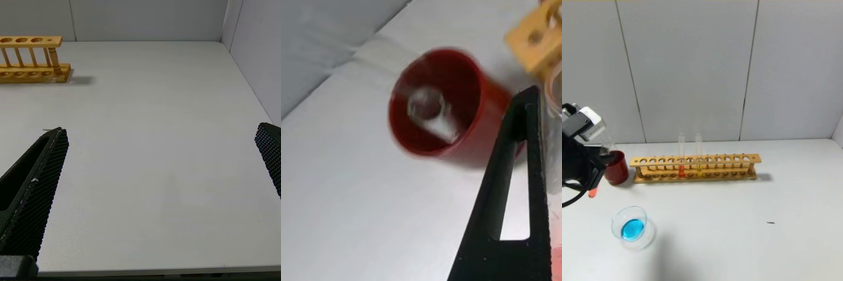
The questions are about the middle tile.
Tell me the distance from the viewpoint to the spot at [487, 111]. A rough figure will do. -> 30 cm
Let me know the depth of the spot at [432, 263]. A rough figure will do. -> 40 cm
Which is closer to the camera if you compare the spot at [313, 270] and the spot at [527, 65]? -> the spot at [527, 65]
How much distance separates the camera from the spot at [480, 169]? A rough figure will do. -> 38 cm
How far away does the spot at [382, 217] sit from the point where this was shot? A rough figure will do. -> 45 cm
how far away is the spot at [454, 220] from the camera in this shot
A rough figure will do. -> 40 cm
